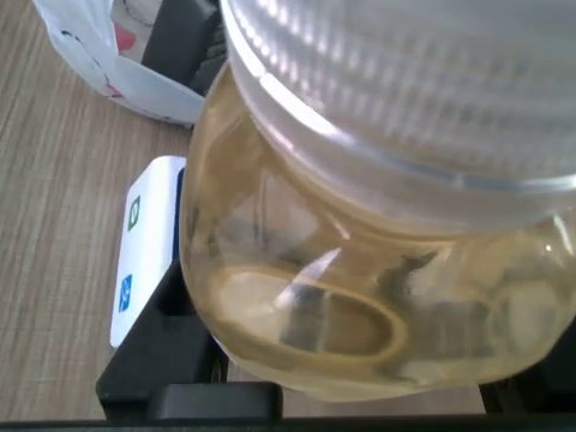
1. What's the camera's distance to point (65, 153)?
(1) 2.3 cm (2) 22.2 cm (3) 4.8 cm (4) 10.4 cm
2
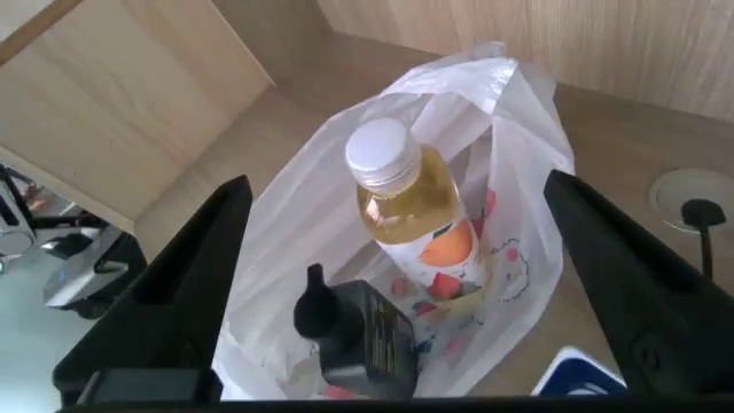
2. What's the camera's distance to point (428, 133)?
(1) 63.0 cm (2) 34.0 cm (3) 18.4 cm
2
